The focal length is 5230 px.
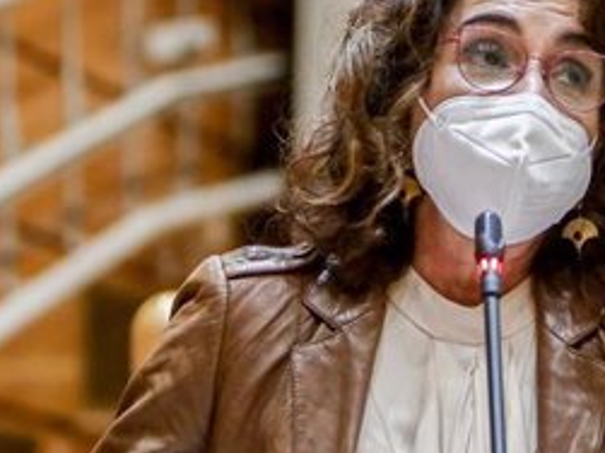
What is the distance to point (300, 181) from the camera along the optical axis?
2.97 metres

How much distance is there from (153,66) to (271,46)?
1.09m

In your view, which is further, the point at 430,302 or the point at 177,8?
the point at 177,8

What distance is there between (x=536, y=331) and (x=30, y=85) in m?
5.03

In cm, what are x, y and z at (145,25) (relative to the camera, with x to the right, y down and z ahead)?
(-26, -33, 865)

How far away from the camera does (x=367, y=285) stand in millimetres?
2873

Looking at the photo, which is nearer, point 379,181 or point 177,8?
point 379,181

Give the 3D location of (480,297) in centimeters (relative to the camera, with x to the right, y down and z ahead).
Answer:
(9, 4, 274)

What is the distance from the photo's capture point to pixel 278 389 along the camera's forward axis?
2.80 metres

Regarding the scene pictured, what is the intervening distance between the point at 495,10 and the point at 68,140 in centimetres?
456

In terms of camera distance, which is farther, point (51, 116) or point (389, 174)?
point (51, 116)

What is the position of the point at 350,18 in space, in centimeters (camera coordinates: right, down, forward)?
(3, -12, 302)

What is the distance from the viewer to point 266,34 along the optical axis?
9.65 m

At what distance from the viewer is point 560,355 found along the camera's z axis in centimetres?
281

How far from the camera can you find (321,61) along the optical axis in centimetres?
321

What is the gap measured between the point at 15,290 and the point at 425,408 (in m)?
4.38

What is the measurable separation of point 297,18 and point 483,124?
22.6ft

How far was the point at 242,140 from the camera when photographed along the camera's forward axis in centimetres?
946

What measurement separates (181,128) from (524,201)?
6.13 metres

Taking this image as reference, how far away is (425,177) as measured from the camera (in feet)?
8.97

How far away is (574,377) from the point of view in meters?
2.80
